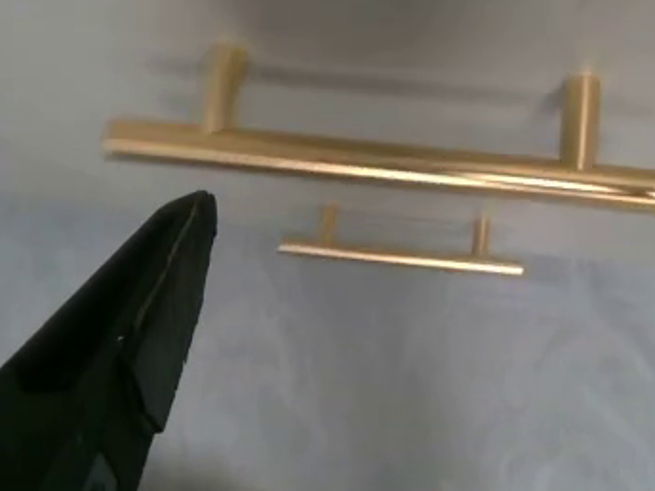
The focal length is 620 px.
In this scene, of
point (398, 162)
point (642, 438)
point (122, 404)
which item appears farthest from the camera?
point (642, 438)

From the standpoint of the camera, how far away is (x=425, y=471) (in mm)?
559

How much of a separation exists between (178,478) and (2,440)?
1.815 ft

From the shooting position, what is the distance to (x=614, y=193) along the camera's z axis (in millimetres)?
171

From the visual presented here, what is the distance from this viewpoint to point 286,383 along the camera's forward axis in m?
0.57

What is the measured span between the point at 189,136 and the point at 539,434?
463 mm

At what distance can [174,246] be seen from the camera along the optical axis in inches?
4.50

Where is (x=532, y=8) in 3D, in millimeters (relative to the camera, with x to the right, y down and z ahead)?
(51, -59, 148)

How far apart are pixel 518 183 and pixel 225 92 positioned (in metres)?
0.09

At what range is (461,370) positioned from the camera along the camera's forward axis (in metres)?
0.55

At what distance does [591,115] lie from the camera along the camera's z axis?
0.583 ft

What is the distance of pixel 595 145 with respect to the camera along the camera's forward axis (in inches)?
7.03

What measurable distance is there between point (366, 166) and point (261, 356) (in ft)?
1.37

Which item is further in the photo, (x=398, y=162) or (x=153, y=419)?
(x=398, y=162)

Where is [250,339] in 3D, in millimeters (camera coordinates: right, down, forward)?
(-67, 84, 576)

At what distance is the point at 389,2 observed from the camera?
0.16 m

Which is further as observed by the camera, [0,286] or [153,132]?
[0,286]

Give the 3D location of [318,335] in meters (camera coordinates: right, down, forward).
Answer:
(-0.005, 0.081, 0.568)

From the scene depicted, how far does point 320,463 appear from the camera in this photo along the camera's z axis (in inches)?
22.46

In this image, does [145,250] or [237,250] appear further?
[237,250]

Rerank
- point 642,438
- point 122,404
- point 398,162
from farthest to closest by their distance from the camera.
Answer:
point 642,438 → point 398,162 → point 122,404

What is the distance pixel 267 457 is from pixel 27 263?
0.29m

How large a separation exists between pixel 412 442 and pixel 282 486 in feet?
0.41
